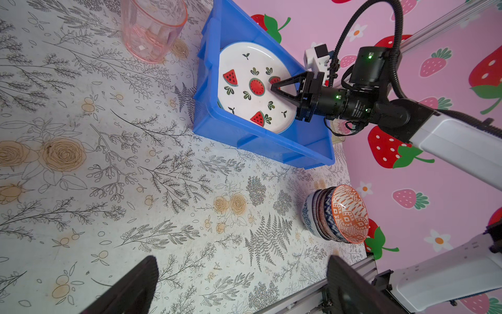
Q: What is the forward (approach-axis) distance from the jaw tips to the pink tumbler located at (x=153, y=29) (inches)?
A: 9 inches
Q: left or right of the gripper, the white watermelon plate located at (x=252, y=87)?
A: right
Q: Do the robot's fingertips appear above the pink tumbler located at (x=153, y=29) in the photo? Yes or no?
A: no
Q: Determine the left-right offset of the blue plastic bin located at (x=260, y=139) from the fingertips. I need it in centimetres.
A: right by 4 centimetres
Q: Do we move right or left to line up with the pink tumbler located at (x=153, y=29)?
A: left
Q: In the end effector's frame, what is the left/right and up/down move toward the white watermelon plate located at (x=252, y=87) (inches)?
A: right by 1 inch, up by 2 inches
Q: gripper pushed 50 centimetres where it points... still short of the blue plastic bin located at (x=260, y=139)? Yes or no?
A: no
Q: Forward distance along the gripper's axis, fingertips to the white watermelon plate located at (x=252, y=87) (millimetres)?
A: 369 millimetres
